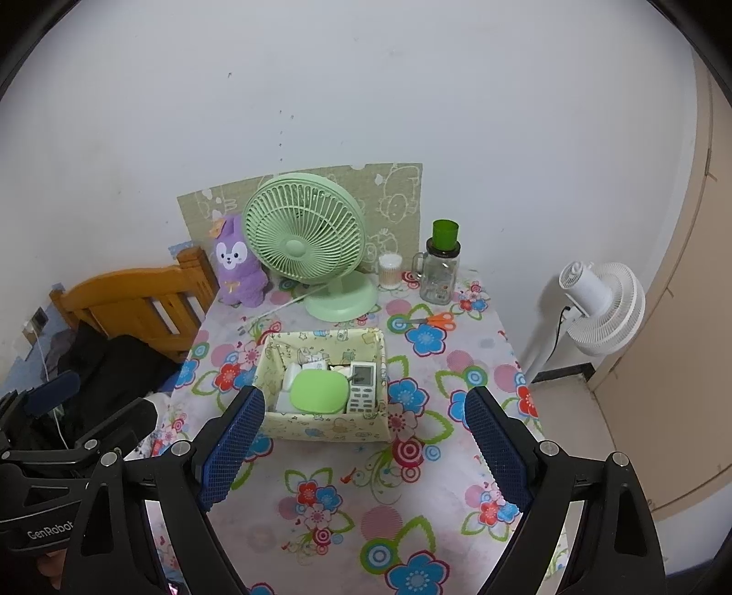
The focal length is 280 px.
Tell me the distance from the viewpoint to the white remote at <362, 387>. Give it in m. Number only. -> 0.442
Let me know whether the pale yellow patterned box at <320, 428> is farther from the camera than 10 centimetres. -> yes
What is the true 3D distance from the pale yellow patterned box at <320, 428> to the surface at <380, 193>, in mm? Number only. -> 493
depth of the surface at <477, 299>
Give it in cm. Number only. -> 63.1
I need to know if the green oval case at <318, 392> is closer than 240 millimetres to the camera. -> no
